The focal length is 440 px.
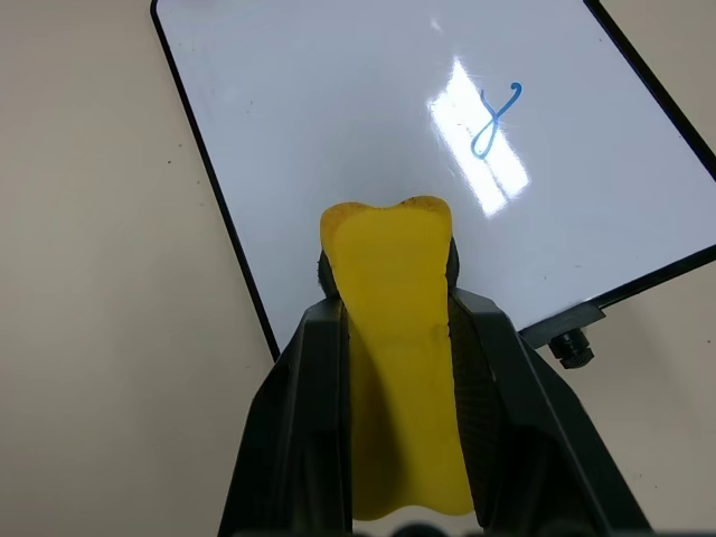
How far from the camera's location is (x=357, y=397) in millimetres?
88

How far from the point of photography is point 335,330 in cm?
7.9

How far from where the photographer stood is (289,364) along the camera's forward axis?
3.04 inches

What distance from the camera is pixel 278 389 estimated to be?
70 mm

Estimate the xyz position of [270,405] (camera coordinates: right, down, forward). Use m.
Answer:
(-0.013, 0.021, 0.067)

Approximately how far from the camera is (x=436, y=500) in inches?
3.35

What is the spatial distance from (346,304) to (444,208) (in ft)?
0.106

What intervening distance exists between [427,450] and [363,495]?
0.051 feet

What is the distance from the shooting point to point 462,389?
0.083 meters

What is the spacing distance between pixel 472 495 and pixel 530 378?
0.028 meters

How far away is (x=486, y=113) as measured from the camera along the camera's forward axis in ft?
0.617

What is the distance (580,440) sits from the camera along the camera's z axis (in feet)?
0.200

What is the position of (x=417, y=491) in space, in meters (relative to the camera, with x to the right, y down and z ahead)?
(0.013, 0.043, 0.085)

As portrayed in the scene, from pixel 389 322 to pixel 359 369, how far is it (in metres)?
0.011

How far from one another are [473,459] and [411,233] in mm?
47

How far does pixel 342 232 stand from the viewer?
0.099m

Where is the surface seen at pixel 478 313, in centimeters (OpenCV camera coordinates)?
(2.3, 0.8, 8.1)

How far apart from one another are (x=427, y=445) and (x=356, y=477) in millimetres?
15
